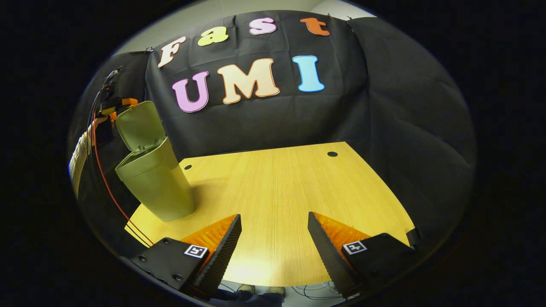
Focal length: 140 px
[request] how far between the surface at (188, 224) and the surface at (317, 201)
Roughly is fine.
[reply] 436 mm
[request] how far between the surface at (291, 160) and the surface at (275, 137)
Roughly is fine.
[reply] 272 mm
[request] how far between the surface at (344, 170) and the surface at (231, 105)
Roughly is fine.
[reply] 742 mm
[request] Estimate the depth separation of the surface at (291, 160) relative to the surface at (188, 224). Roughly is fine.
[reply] 286 mm
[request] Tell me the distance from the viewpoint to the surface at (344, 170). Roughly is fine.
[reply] 533 mm
